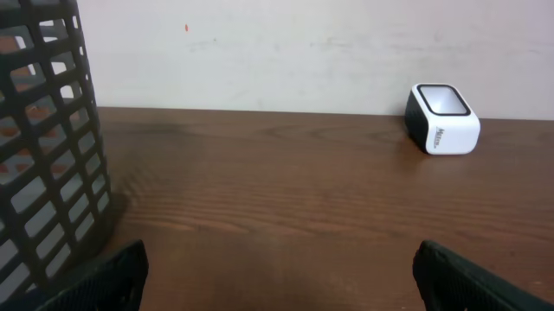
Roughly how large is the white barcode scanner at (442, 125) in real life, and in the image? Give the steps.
Real span ~ 12.6 cm
Edges: (442, 84), (442, 154)
Span in the image = 154 - 84 = 70 px
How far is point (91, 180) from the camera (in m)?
0.267
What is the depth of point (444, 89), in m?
0.489
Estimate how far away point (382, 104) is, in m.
0.600
